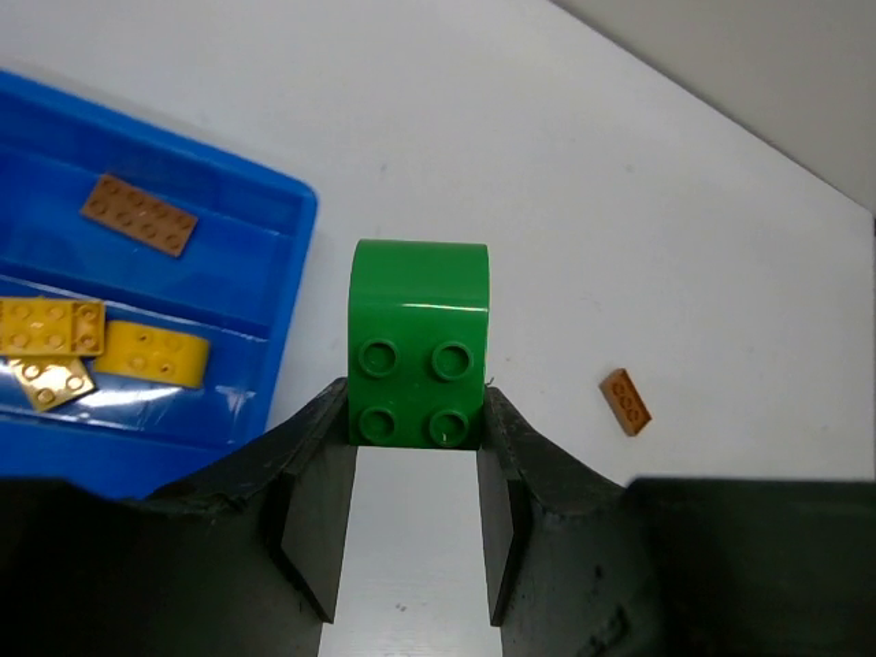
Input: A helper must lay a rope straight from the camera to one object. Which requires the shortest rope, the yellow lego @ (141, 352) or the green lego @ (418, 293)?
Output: the green lego
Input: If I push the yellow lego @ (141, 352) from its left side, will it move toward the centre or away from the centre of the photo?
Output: toward the centre
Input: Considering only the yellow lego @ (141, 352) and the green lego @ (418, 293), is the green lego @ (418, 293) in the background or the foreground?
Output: the foreground
